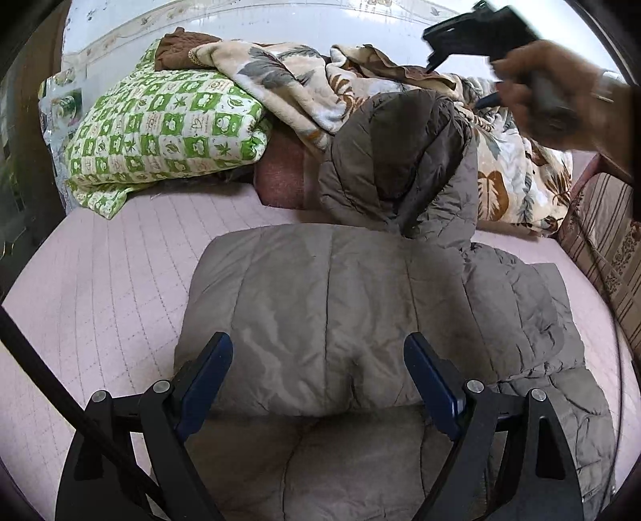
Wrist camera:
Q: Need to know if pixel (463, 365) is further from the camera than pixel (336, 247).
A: No
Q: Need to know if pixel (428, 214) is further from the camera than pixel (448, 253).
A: Yes
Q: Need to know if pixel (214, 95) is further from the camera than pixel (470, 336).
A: Yes
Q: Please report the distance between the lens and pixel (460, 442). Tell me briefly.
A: The z-distance from the camera to pixel (460, 442) is 46 millimeters.
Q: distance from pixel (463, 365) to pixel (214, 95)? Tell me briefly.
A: The segment joining pixel (463, 365) and pixel (214, 95) has a length of 451 millimeters.
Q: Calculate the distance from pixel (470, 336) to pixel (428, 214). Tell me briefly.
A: Pixel (470, 336) and pixel (428, 214) sit about 216 millimeters from each other.
